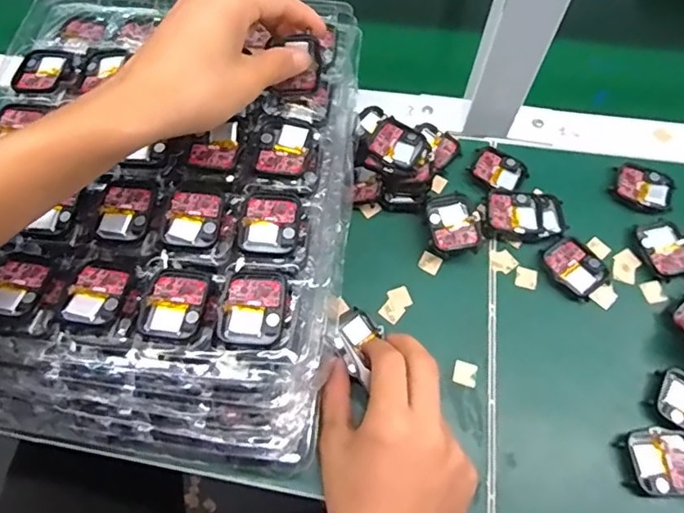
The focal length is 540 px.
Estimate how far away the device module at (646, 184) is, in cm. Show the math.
Opposite edges: (613, 179), (671, 199)
Actual size ≈ 5.1 cm
Size in pixels = √((671 - 613)² + (199 - 179)²) = 61 px
Distance = focal length × actual size / size in pixels = 540 × 5.1 / 61 = 45.1 cm
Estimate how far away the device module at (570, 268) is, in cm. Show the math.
Opposite edges: (549, 246), (597, 288)
Actual size ≈ 5.0 cm
Size in pixels = √((597 - 549)² + (288 - 246)²) = 64 px
Distance = focal length × actual size / size in pixels = 540 × 5.0 / 64 = 42.2 cm
